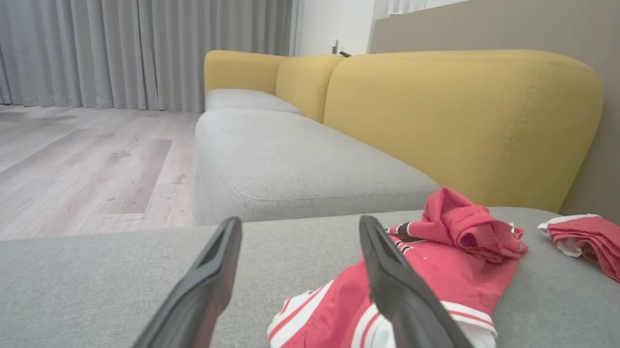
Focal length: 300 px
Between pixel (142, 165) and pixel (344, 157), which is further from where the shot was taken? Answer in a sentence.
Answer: Pixel (142, 165) is more distant.
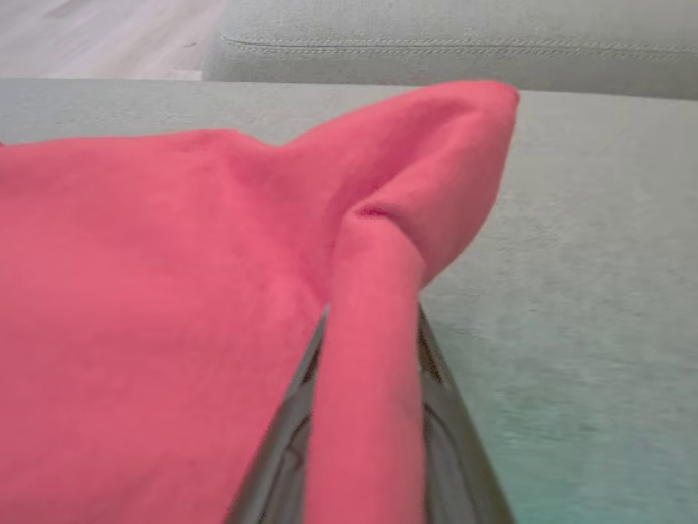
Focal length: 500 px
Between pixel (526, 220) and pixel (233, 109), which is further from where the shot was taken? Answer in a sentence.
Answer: Pixel (233, 109) is more distant.
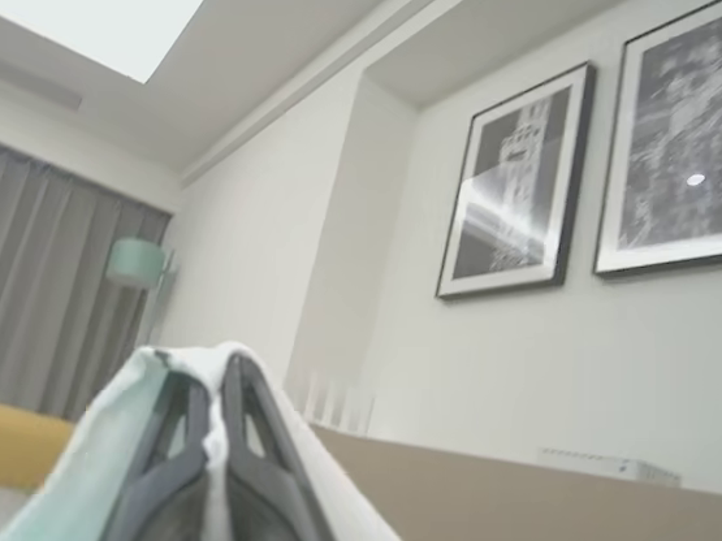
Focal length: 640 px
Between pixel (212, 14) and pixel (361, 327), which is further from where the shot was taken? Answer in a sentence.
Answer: Pixel (212, 14) is more distant.
